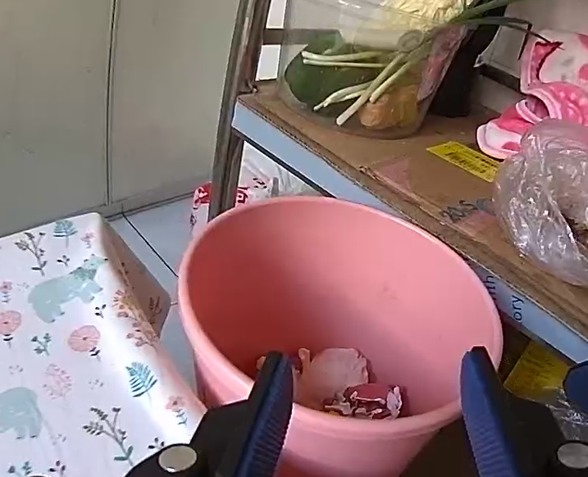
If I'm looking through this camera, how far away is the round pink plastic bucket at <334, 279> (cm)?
45.5

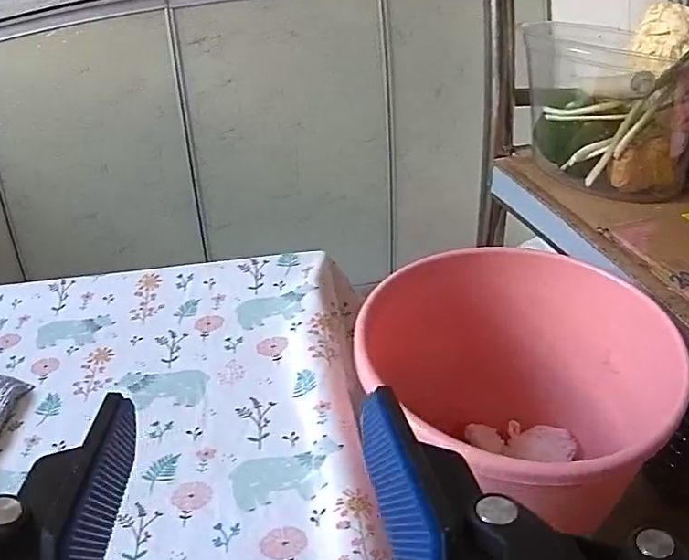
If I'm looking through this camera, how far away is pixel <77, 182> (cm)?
98.8

